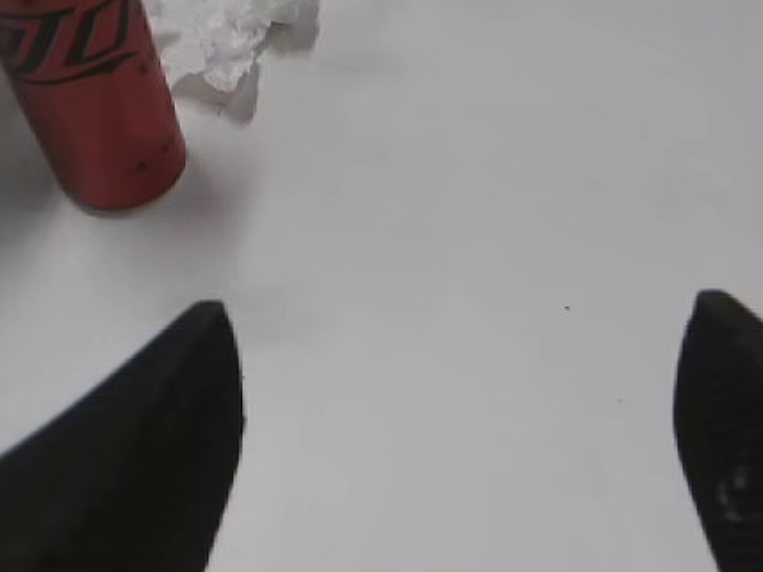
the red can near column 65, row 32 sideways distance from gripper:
0.134 metres to the left
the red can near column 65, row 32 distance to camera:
0.303 metres
